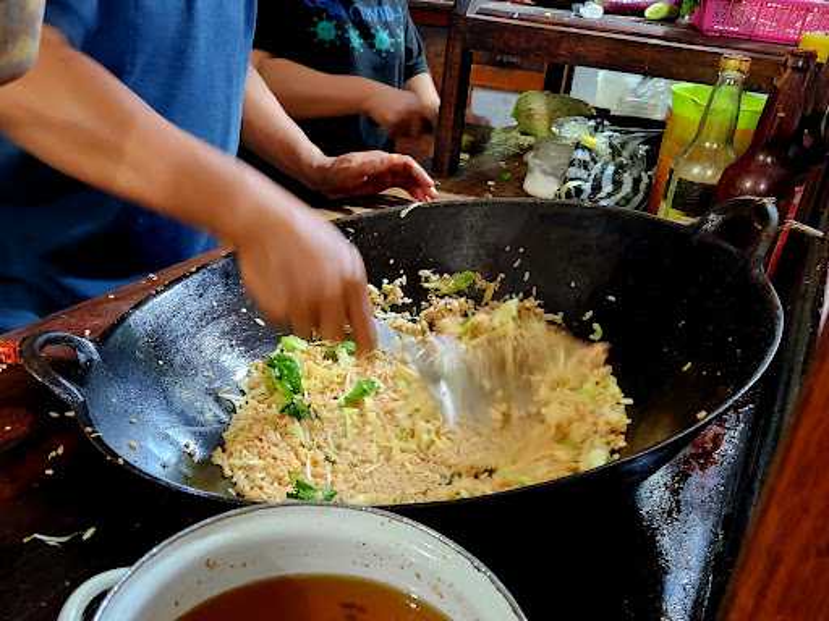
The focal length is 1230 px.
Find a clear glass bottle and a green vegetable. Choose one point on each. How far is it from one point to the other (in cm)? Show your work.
Clear glass bottle: at (708, 147), depth ≈ 127.5 cm
Green vegetable: at (546, 110), depth ≈ 164.2 cm
Offset in the image plane ≈ 16.2 cm
Depth offset = 164.2 - 127.5 = 36.7 cm
Straight-line distance = sqrt(offset in the image plane^2 + depth offset^2) = sqrt(16.2^2 + 36.7^2) = 40.1 cm
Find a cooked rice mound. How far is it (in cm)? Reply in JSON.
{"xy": [413, 422], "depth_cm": 102.5}
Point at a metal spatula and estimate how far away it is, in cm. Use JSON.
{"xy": [441, 371], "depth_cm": 109.1}
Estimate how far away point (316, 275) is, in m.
0.85
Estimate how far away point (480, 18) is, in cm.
144.5
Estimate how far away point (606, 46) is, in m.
1.43
